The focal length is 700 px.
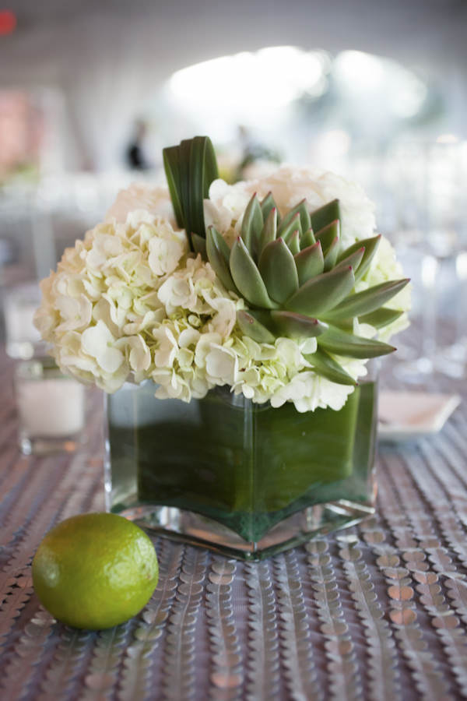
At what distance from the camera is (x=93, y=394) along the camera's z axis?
3.53 ft

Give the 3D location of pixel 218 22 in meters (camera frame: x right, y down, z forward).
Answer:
(-0.16, -3.51, 7.55)

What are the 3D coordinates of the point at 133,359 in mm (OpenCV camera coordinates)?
(-70, 6, 493)

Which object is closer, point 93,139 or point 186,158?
point 186,158

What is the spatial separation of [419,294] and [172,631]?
5.82 feet

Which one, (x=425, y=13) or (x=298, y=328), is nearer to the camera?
(x=298, y=328)

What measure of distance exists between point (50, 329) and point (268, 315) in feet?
0.54

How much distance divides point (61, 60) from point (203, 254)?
825 cm

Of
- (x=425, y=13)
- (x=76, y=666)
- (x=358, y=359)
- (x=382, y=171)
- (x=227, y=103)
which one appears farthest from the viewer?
(x=227, y=103)

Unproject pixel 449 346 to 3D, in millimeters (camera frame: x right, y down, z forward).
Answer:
(420, -8, 1367)

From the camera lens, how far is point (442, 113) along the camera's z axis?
7.56 m

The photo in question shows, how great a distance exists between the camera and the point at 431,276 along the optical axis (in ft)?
4.47

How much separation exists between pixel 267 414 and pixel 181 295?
0.11 metres

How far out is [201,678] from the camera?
394 millimetres

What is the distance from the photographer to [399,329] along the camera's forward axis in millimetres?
581

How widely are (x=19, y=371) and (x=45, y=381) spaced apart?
4 centimetres

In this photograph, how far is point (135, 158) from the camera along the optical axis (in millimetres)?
6711

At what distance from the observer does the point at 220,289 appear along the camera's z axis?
49 cm

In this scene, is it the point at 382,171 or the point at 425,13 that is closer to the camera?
the point at 382,171

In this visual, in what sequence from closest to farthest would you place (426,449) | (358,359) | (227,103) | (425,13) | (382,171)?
(358,359) < (426,449) < (382,171) < (425,13) < (227,103)

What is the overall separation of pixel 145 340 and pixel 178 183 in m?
0.14

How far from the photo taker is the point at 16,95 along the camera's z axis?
802 cm

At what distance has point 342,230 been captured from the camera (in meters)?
0.52
